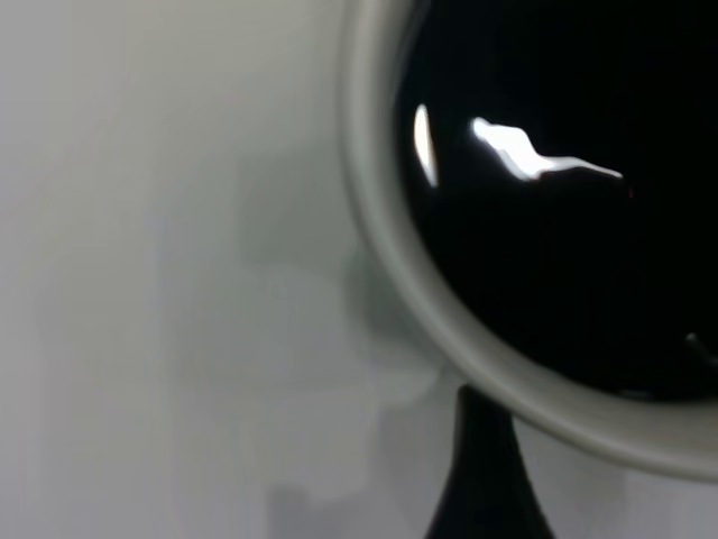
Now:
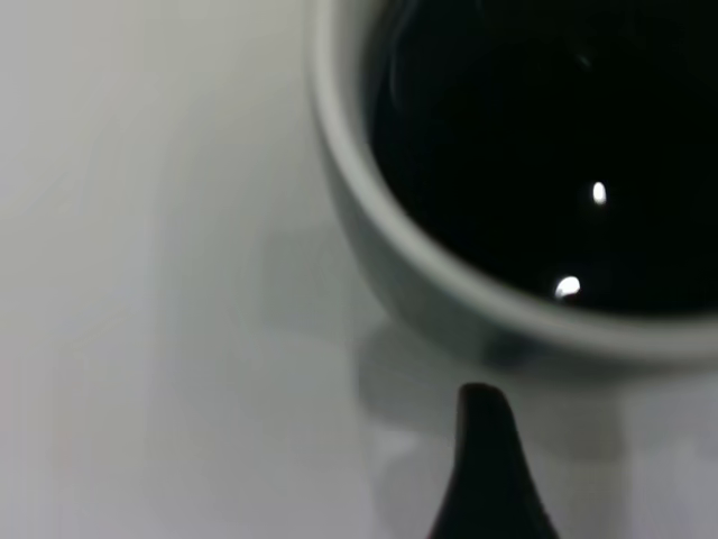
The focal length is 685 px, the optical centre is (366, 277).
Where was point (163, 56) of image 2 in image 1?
out of view
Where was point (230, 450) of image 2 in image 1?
out of view
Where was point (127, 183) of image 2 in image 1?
out of view
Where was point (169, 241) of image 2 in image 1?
out of view
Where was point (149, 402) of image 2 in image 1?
out of view
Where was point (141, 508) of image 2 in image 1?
out of view
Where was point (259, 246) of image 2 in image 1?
out of view
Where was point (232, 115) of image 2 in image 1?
out of view
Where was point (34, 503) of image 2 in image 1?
out of view
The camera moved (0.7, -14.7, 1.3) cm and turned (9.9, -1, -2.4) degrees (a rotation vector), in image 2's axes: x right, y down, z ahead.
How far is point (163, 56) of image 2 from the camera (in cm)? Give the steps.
Same point in image 1: out of view, so can't triangulate
Estimated depth ≈ 21.8 cm
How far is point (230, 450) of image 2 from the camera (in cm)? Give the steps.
Same point in image 1: out of view, so can't triangulate
Estimated depth ≈ 19.7 cm
